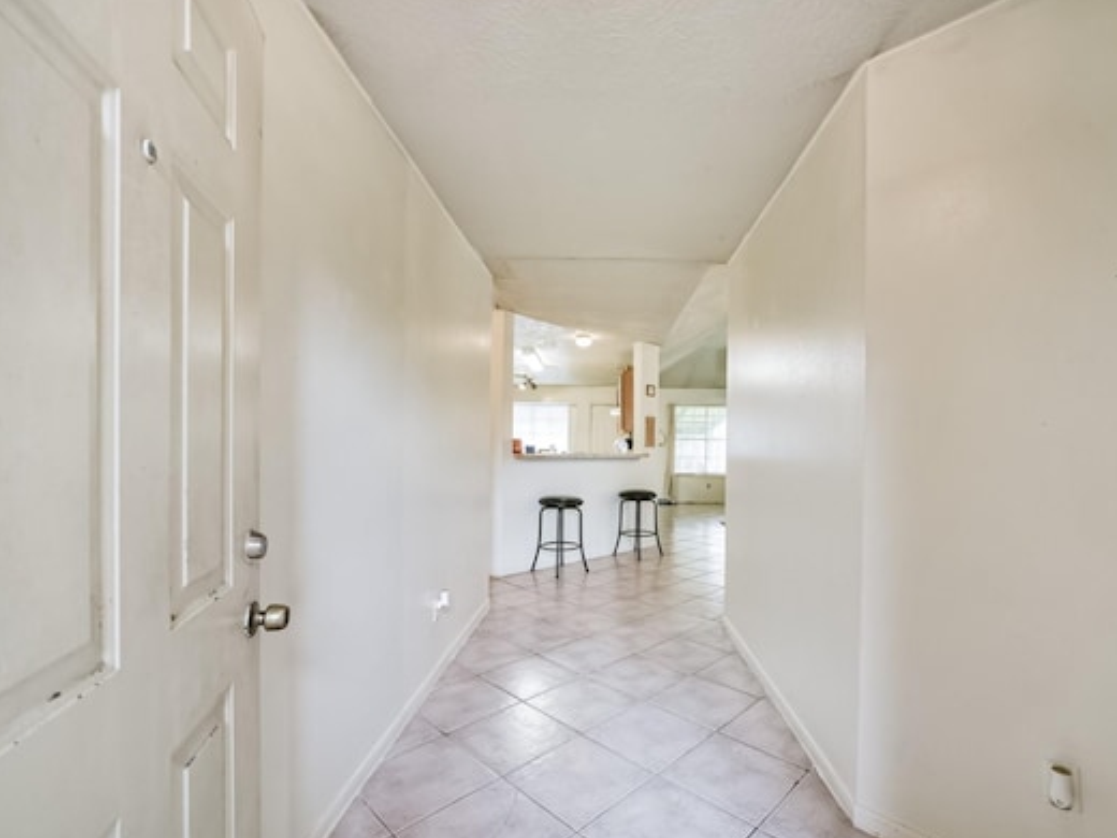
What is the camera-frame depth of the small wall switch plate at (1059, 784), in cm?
129.7
